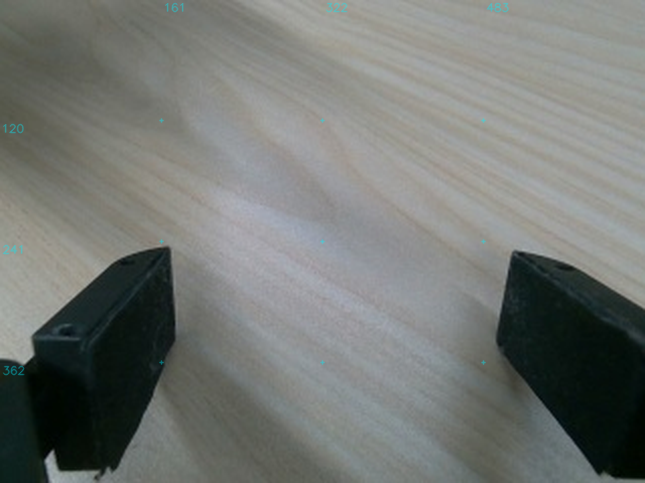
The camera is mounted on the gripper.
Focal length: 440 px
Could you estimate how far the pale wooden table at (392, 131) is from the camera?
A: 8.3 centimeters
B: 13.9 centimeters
B
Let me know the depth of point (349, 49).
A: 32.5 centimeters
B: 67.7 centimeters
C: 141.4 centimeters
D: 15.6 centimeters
D
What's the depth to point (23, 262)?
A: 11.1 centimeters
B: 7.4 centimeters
A
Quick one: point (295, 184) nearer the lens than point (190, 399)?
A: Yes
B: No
B
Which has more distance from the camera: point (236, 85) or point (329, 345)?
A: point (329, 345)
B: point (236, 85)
B
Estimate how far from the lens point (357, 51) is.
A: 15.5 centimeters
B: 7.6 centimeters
A
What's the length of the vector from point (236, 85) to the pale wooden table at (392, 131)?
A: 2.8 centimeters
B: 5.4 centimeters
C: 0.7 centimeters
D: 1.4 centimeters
B
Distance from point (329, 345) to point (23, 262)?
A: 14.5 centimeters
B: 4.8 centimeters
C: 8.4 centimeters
C
